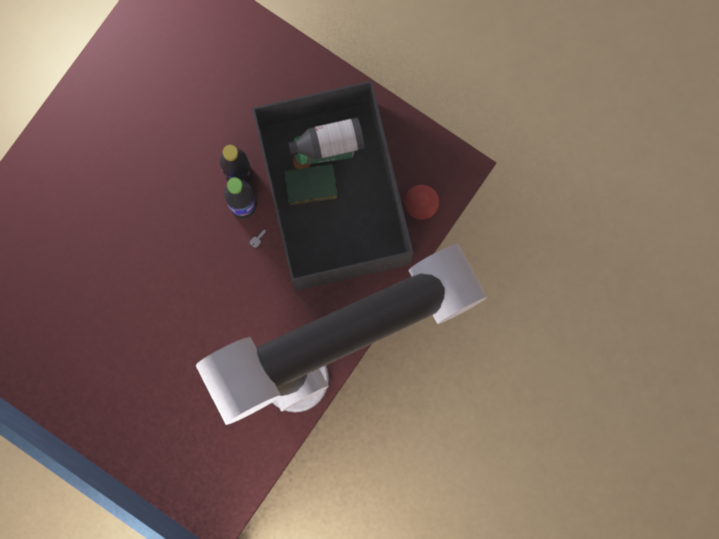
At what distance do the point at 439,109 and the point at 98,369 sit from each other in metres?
1.234

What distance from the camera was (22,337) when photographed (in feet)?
10.637

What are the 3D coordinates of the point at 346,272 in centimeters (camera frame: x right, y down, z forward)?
(-2.8, 0.7, 315.7)

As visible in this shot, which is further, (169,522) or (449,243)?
(449,243)

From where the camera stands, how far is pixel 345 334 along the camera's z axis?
2.713m

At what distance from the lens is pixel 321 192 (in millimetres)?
3243

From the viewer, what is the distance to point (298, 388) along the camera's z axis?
297.9cm

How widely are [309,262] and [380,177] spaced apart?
0.245 metres

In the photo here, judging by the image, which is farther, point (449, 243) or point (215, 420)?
point (449, 243)

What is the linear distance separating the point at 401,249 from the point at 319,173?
24.6 cm

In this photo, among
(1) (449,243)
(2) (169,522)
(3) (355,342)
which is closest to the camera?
(3) (355,342)

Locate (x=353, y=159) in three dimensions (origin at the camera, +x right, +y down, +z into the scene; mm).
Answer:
(-14, -245, 3294)

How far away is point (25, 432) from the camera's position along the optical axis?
2928mm

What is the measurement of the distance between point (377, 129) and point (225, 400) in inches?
35.38

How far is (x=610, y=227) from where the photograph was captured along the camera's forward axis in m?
3.896

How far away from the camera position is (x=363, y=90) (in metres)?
3.193

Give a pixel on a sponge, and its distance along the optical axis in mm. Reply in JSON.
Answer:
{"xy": [311, 184], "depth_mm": 3246}

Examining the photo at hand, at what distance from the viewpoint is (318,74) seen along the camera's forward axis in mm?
3324
